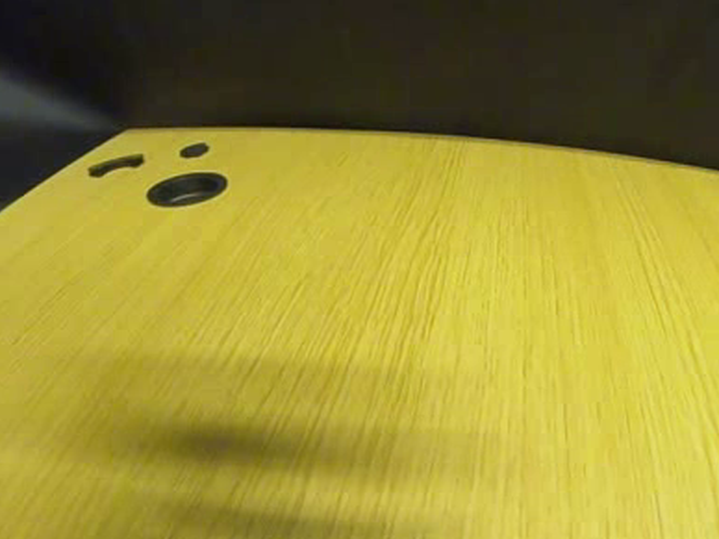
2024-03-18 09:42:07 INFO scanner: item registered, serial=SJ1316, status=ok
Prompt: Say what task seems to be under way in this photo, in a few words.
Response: No clear task visible

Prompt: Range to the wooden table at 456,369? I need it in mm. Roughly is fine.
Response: Roughly 221 mm.

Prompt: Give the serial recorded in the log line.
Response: SJ1316

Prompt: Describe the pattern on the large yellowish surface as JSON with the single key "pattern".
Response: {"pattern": "wood grain"}

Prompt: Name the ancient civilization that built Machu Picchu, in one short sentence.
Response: Machu Picchu was built by the Inca.

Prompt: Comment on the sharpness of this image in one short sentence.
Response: The image is somewhat soft and blurry, with little fine detail.

